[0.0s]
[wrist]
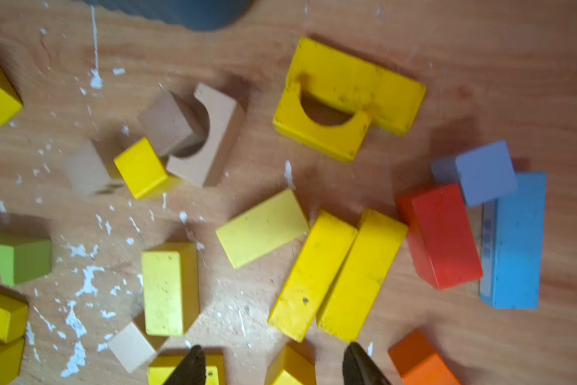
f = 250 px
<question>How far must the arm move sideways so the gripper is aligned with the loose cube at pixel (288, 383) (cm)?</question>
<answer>Something like 0.7 centimeters right.</answer>
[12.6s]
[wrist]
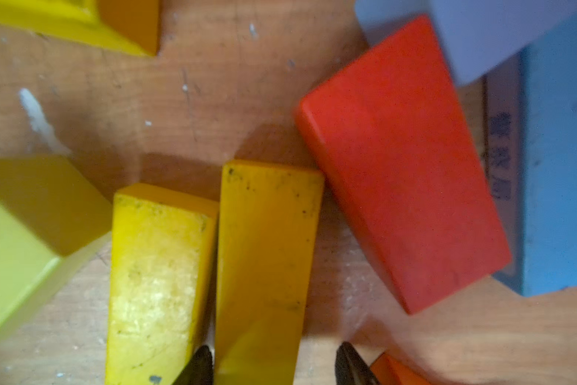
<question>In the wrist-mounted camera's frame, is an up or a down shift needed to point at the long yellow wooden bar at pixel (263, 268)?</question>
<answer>That's a move up.</answer>
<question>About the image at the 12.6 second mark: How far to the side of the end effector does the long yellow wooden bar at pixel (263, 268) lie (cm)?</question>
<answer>Close to 0.5 centimeters left.</answer>
